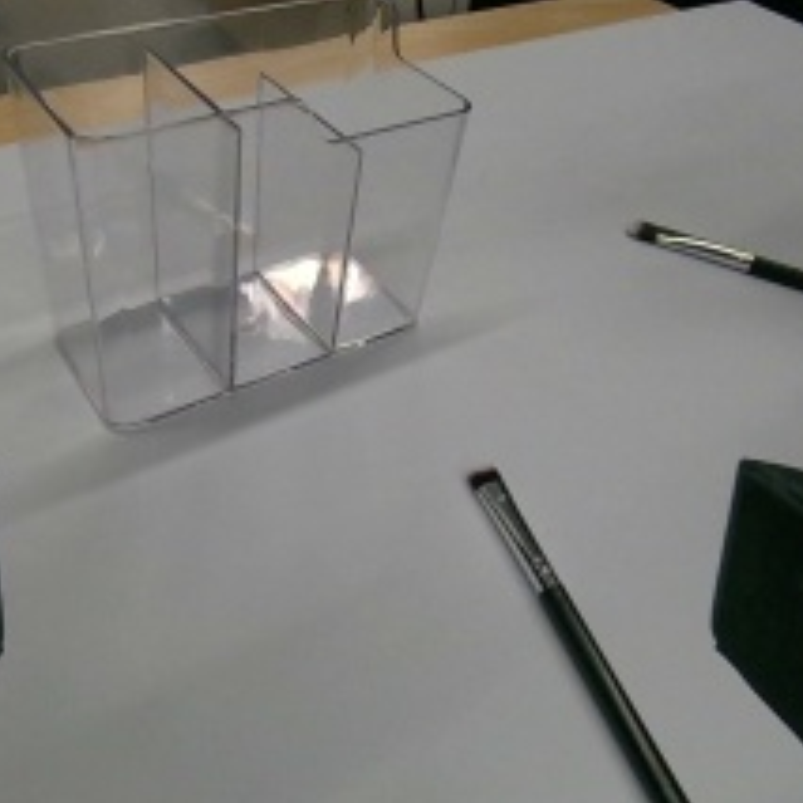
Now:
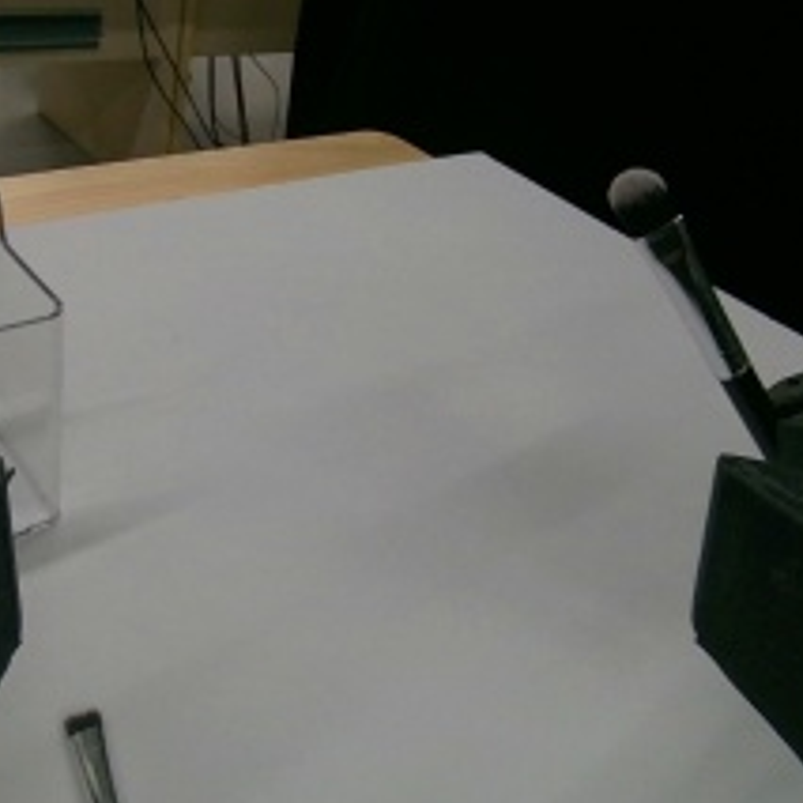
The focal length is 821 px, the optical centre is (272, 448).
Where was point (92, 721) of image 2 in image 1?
[491, 477]
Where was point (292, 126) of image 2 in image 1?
[475, 2]
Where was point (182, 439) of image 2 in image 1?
[509, 261]
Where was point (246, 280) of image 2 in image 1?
[533, 125]
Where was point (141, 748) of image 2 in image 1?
[537, 502]
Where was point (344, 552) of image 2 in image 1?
[684, 357]
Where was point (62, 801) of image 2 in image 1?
[480, 537]
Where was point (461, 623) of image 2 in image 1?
out of view
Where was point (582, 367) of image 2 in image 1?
out of view
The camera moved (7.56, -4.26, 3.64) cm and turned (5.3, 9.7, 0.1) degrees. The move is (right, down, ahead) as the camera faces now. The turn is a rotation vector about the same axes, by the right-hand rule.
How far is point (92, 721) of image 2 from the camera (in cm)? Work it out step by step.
Same point in image 1: (491, 477)
Lens distortion: small
Without the rotation = (491, 477) rotated by (-5.3, -9.7, -0.1) degrees = (348, 551)
Disparity in x = 348 - 92 = 256 px
Pixels from centre = 348 - 272 = 76 px
Depth = (focal length * move right - pixels from centre * move ahead) / disparity = (821 * 7.56 - 76 * 3.64) / 256 = (6206.76 - 276.64) / 256 = 5930.12 / 256 = 23.2 cm
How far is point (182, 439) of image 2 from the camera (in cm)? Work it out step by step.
Same point in image 1: (509, 261)
Lens distortion: small
Without the rotation = (509, 261) rotated by (-5.3, -9.7, -0.1) degrees = (361, 344)
Disparity in x = 361 - 182 = 179 px
Pixels from centre = 361 - 272 = 89 px
Depth = (focal length * move right - pixels from centre * move ahead) / disparity = (821 * 7.56 - 89 * 3.64) / 179 = (6206.76 - 323.96) / 179 = 5882.8 / 179 = 32.9 cm
